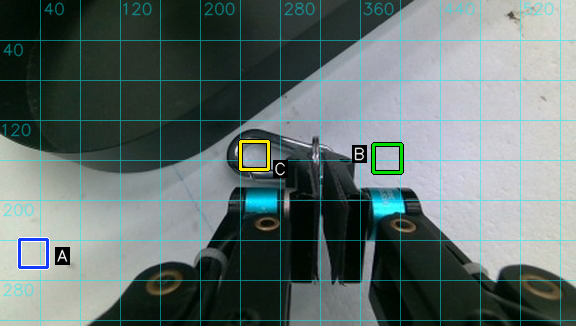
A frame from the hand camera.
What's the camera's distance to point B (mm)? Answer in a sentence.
By my estimate, point B is 125 millimeters from the camera.

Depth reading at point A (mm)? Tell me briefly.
Point A is at a depth of 135 millimeters.

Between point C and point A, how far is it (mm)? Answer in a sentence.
Point C lies at a distance from point A of about 112 millimeters.

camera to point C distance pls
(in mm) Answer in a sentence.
The distance between the lens and point C is 135 millimeters.

